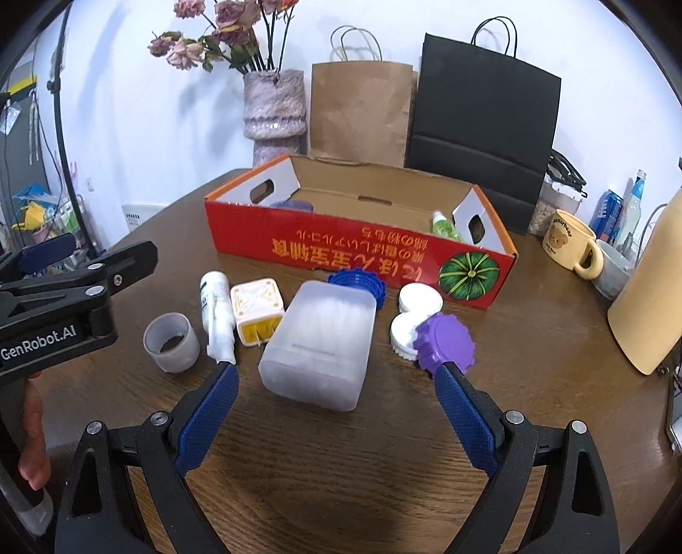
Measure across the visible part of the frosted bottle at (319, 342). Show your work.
Real size ~ 6.0 cm
Edge pixels: (275, 331), (369, 355)
Apparent size = sqrt((369 - 275)**2 + (355 - 331)**2) = 97 px
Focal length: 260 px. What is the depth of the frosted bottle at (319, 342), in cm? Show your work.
Distance from the camera = focal length * real size / apparent size = 260 * 6.0 / 97 = 16.1 cm
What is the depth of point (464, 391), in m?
0.083
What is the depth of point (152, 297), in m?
0.230
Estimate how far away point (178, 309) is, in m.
0.221
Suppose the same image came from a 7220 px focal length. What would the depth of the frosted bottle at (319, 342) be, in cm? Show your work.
Distance from the camera = focal length * real size / apparent size = 7220 * 6.0 / 97 = 446.6 cm
